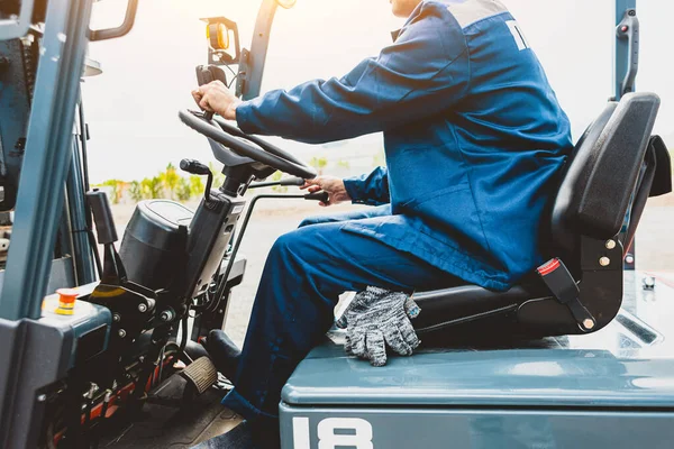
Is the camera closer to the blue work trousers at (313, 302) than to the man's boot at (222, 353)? yes
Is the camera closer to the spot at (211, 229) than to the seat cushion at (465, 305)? no
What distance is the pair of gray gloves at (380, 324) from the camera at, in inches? 66.0 in
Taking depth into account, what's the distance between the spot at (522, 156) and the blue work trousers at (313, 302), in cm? 53.6 cm
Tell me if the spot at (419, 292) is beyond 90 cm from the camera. yes
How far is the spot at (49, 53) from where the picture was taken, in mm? 1489 mm
